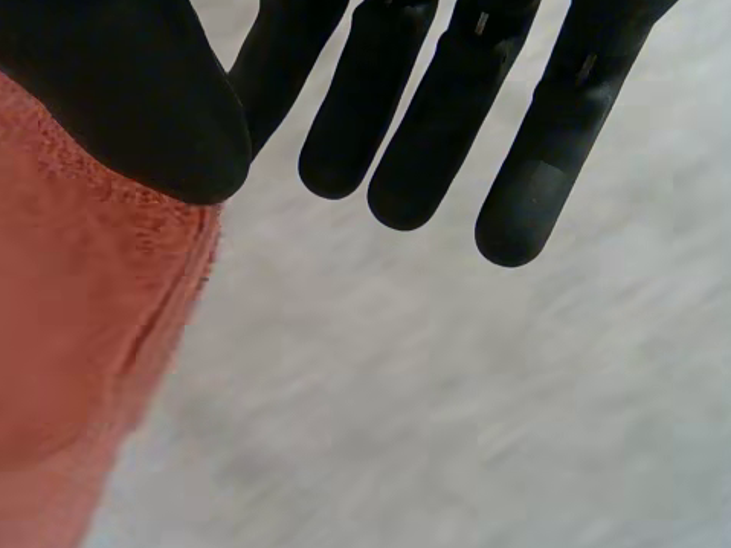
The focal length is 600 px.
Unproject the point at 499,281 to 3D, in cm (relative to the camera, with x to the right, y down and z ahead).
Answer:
(12.3, 0.7, 56.6)

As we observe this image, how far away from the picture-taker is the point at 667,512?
1.895 feet

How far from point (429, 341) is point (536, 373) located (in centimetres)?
10.3

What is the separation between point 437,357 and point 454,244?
0.104m

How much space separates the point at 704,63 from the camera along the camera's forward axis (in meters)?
0.598

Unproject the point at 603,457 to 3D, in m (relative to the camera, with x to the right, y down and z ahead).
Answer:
(0.218, 0.168, 0.572)

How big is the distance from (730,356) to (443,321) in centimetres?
27.7

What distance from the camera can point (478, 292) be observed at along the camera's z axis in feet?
1.848

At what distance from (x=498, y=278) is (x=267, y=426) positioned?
24.9 cm

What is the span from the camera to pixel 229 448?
20.95 inches

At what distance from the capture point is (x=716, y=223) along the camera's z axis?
1.947ft

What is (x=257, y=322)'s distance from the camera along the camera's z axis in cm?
53.8

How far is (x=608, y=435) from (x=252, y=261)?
36.3cm

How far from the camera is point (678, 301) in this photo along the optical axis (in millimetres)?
586

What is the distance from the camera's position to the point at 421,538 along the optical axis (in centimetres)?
55.0

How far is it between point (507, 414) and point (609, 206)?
21.8cm

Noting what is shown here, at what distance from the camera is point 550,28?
0.579m

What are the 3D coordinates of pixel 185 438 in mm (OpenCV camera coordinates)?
(-159, 145, 528)
